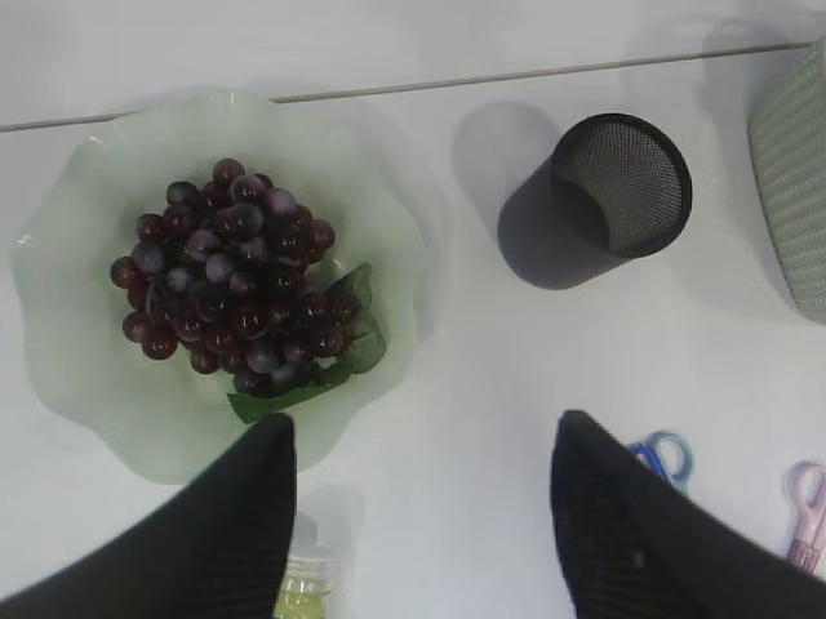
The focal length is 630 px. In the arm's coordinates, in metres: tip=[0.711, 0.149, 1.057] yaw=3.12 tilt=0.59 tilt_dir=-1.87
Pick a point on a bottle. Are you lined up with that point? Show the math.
Bottle: pixel (305, 587)
Where the gripper would land: (342, 427)
Error right in the image ≈ -0.016 m
Error up in the image ≈ -0.082 m
Image right, in the arm's axes = (cos(yaw), sin(yaw)) = (cos(3.12), sin(3.12)) = (-1.000, 0.022)
Image up, in the arm's axes = (-sin(yaw), cos(yaw)) = (-0.022, -1.000)
Move = error right × image right + error up × image up = -0.016 × (-1.000, 0.022) + (-0.082) × (-0.022, -1.000) = (0.018, 0.082) m
New position = tip + move = (0.711, 0.149) + (0.018, 0.082) = (0.729, 0.231) m
Distance to move = √(0.018² + 0.082²) = 0.084 m
Lined up (within 0.02 m)? 0.084 ≥ 0.02, so no
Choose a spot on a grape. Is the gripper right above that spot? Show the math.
Grape: pixel (124, 274)
Where the gripper would land: (342, 427)
Error right in the image ≈ -0.123 m
Error up in the image ≈ 0.083 m
Image right, in the arm's axes = (cos(yaw), sin(yaw)) = (cos(3.12), sin(3.12)) = (-1.000, 0.022)
Image up, in the arm's axes = (-sin(yaw), cos(yaw)) = (-0.022, -1.000)
Move = error right × image right + error up × image up = -0.123 × (-1.000, 0.022) + 0.083 × (-0.022, -1.000) = (0.121, -0.086) m
New position = tip + move = (0.711, 0.149) + (0.121, -0.086) = (0.832, 0.063) m
Distance to move = √(0.121² + (-0.086)²) = 0.148 m
Lined up (within 0.02 m)? 0.148 ≥ 0.02, so no
